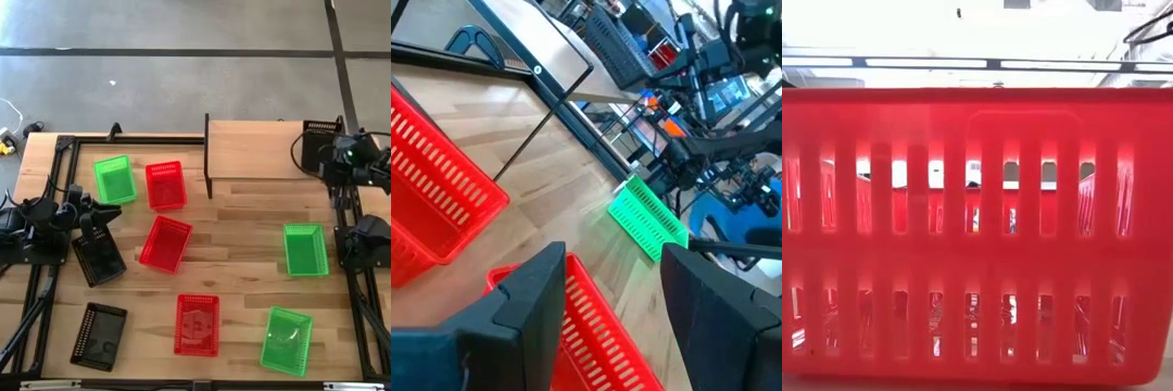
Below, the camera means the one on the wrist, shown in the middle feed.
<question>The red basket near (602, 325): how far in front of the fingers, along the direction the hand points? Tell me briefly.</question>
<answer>The approach depth from the fingertips to the red basket near (602, 325) is about 15.5 centimeters.</answer>
